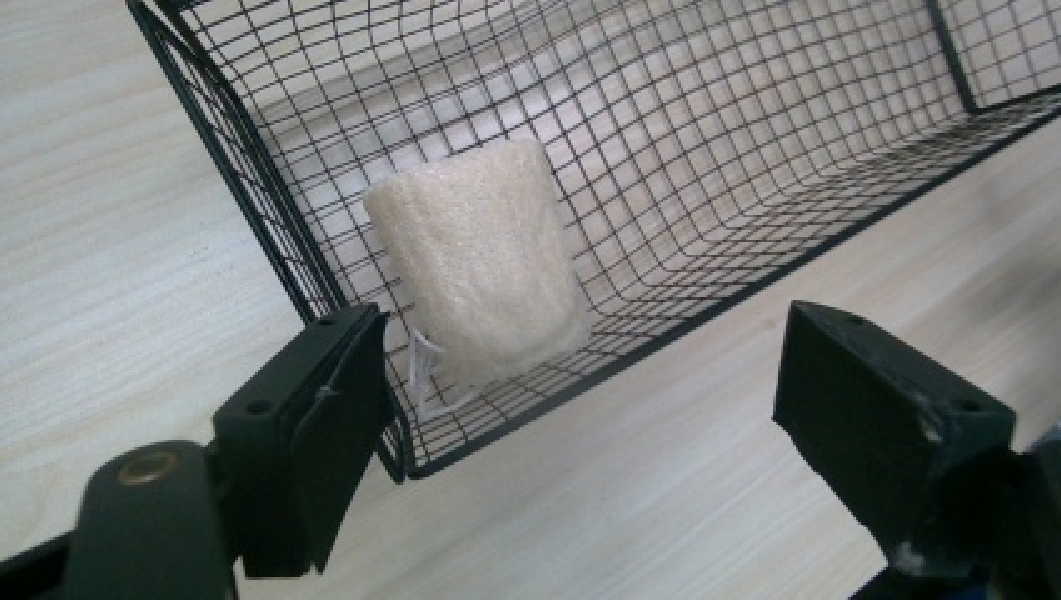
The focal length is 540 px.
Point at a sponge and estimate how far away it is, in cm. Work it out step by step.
Position in the image: (466, 218)
Edge pixels: (448, 158), (516, 373)
Size in the image = √((516 - 448)² + (373 - 158)²) = 225 px
Real size ≈ 7.2 cm
Depth = focal length × real size / size in the image = 540 × 7.2 / 225 = 17.3 cm
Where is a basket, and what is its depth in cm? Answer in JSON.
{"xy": [746, 123], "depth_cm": 27.1}
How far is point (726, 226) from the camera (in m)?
0.268
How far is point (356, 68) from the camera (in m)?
0.224
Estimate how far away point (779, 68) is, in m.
0.279
